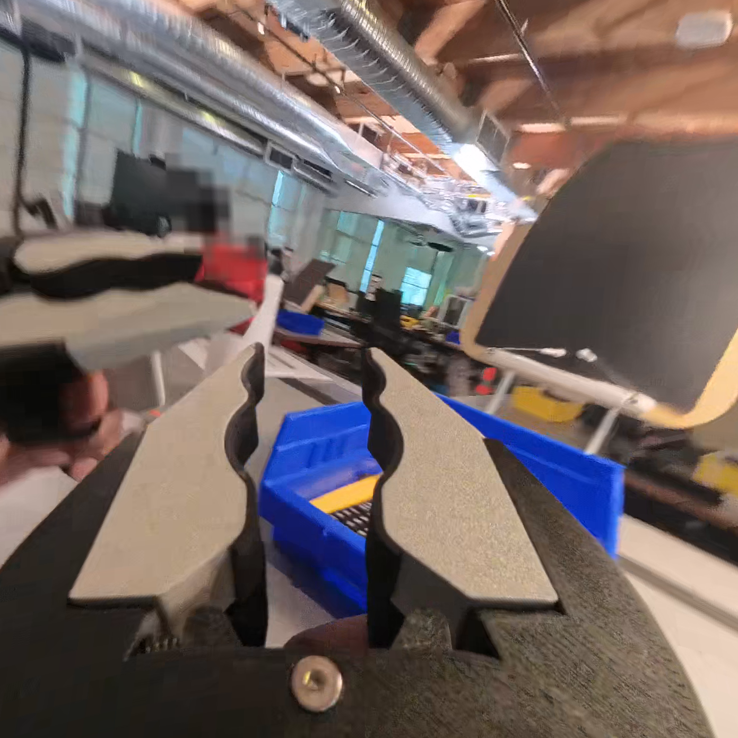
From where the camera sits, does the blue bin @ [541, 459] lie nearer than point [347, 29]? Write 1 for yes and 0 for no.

1

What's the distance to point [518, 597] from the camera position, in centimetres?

About 6.6 centimetres

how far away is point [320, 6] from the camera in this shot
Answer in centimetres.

About 269.3 centimetres

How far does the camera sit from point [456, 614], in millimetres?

About 65 millimetres

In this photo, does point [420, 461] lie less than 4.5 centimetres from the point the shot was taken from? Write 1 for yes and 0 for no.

0

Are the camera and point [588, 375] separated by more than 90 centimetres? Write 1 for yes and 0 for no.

0

